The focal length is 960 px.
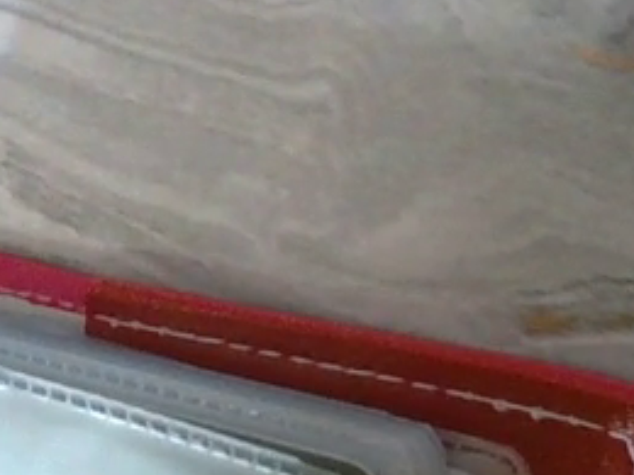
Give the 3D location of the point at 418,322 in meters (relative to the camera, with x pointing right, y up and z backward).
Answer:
(0.009, -0.008, -0.086)

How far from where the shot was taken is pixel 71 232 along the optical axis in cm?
9.9

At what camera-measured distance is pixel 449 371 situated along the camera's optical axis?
84 mm

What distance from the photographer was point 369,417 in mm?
85

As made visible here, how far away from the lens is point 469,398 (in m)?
0.083

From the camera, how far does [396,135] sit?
8.3 centimetres

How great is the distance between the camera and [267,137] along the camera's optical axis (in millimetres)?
88

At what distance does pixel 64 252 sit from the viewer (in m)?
0.100

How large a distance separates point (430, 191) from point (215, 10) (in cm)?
2.5

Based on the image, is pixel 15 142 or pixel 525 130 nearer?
pixel 525 130

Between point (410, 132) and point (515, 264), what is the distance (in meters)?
0.014

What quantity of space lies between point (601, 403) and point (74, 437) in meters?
0.050

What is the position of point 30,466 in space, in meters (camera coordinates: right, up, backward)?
(-0.029, -0.023, -0.095)

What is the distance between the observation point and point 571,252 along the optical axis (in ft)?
0.259

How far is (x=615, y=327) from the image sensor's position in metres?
0.079

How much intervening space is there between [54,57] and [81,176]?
0.038ft

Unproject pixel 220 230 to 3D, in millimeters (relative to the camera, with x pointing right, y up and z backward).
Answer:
(-9, 1, -92)

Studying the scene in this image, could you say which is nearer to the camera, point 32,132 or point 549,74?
point 549,74
